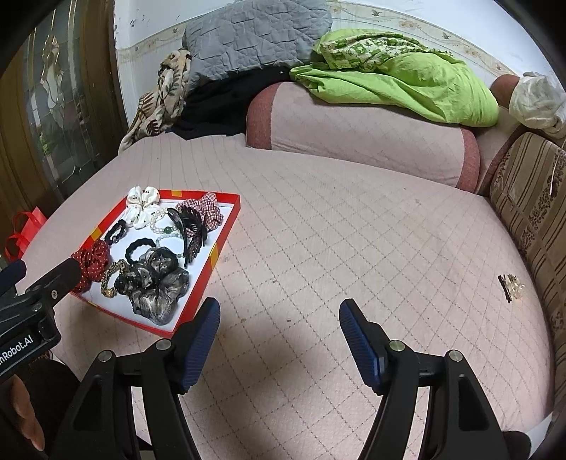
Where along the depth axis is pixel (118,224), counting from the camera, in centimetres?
33.1
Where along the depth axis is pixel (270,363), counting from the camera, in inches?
8.0
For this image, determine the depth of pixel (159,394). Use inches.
1.9
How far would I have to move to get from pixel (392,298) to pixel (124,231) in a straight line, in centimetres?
44.3
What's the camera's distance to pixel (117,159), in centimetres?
62.3
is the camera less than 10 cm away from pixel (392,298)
Nope.
